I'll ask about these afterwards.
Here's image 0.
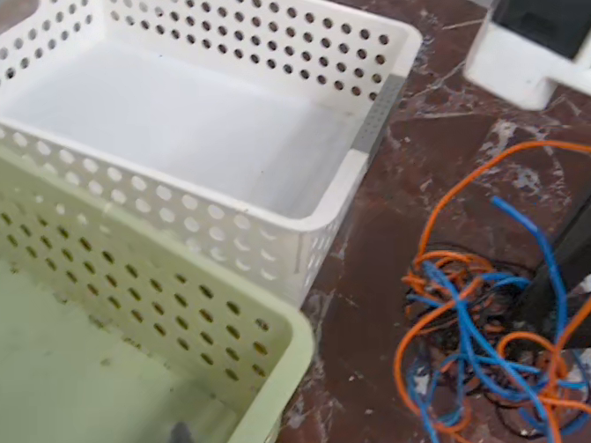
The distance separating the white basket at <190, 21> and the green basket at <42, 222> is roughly 23.3 cm.
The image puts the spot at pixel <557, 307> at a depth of 23.0 cm.
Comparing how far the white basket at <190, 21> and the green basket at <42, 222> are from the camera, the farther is the white basket.
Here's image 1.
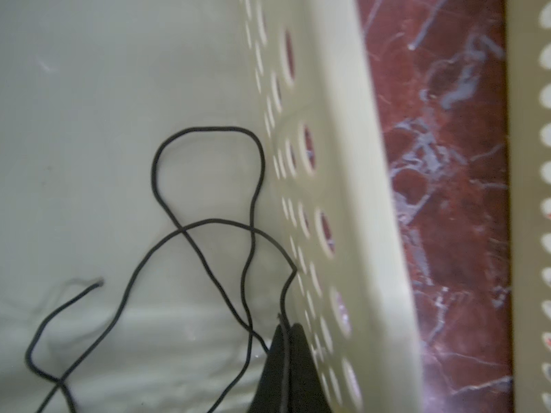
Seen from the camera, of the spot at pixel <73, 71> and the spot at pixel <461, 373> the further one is the spot at pixel <461, 373>.
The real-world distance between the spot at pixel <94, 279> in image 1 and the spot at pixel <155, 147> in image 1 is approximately 6.1 cm.
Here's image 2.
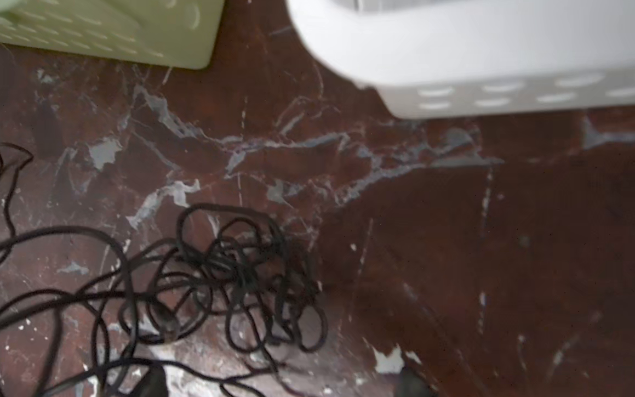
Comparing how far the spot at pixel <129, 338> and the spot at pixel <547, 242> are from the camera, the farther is the spot at pixel <129, 338>.
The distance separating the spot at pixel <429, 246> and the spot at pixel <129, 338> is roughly 13.4 cm.
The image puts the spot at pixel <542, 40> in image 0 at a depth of 18.4 cm.
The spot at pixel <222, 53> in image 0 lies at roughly 49.0 cm from the camera.
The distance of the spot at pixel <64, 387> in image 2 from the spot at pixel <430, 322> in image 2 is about 17.2 cm.
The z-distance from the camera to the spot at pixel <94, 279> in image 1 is 10.8 cm.
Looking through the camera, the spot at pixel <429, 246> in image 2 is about 13.2 cm away.
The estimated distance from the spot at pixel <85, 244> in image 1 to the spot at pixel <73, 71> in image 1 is 6.7 cm.
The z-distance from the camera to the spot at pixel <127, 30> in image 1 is 10.0 cm.
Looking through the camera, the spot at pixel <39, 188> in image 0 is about 30.0 cm away.
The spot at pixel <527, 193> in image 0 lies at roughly 42.7 cm from the camera.
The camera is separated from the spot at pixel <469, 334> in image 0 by 24.9 cm.
